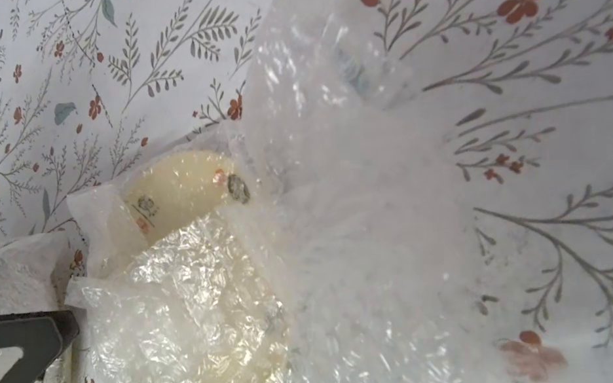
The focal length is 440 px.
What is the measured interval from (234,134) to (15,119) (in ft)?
0.909

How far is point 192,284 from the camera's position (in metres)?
0.196

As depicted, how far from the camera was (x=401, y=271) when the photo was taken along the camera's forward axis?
0.663 ft

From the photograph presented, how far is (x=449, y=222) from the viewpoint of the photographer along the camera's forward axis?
0.197 metres

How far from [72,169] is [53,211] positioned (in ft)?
0.135

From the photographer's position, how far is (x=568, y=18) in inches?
7.51

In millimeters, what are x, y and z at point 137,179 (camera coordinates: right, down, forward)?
(-110, -7, 273)

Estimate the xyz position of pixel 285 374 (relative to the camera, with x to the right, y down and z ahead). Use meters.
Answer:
(-0.012, 0.086, 0.215)

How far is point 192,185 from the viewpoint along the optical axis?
261mm

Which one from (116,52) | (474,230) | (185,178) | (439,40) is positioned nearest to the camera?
(474,230)

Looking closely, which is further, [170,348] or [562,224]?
[170,348]

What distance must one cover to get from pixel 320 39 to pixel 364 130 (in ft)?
0.177

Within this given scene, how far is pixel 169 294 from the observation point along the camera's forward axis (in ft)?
0.651

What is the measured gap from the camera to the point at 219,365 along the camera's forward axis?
20.6 cm

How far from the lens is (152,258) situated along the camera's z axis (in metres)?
0.200

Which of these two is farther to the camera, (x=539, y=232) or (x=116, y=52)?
(x=116, y=52)

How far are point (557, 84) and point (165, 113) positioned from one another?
0.213 metres

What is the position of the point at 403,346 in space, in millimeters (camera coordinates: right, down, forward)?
(41, 64, 196)

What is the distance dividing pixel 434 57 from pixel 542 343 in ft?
0.384

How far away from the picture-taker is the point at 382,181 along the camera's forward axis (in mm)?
213

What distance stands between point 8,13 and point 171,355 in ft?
1.341

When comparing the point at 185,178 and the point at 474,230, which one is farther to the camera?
the point at 185,178

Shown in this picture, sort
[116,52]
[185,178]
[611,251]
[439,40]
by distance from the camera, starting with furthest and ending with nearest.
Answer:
[116,52], [185,178], [439,40], [611,251]
